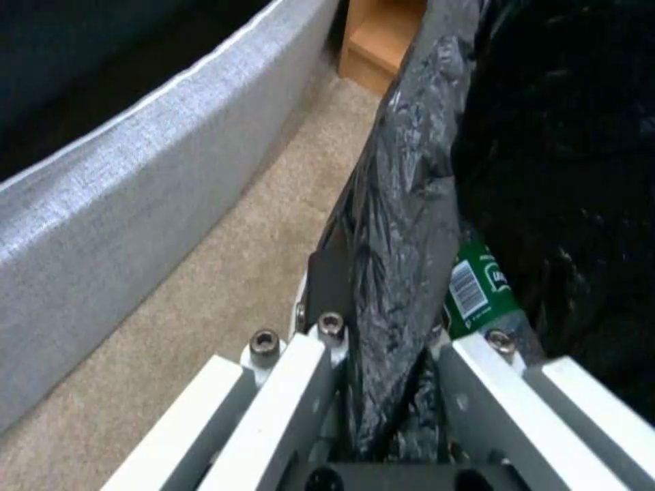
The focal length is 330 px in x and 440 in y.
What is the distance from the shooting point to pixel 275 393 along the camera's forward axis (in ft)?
0.25

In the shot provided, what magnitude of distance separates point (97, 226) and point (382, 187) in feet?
0.97

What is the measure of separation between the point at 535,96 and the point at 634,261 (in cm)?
9.1

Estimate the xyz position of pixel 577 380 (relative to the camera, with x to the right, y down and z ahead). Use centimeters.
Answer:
(5.9, 2.4, 7.8)

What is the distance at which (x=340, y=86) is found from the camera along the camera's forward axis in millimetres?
687

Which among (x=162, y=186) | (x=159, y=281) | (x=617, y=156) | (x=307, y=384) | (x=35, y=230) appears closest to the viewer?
(x=307, y=384)

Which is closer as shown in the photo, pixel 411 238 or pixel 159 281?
pixel 411 238

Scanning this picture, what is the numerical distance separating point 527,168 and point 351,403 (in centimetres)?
19.0

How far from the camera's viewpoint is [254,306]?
44.5cm

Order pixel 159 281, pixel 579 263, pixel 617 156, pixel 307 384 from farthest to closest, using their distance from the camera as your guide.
pixel 159 281
pixel 579 263
pixel 617 156
pixel 307 384

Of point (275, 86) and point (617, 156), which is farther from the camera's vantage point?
point (275, 86)

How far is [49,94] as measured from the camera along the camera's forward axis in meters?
0.25

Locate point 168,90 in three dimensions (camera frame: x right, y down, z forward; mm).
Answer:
(-158, -116, 330)

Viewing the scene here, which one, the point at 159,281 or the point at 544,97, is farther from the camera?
the point at 159,281

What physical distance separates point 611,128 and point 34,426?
0.53 meters

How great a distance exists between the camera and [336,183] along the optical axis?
22.43 inches

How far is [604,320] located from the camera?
8.00 inches

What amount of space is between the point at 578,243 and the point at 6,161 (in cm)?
40.4

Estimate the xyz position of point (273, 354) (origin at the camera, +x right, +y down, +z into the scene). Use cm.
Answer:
(-1.5, 2.4, 9.5)

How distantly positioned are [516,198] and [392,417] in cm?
18.6

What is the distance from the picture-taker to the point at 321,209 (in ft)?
1.77

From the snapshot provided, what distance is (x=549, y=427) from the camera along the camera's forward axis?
6.6 centimetres

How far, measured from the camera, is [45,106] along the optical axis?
0.824ft
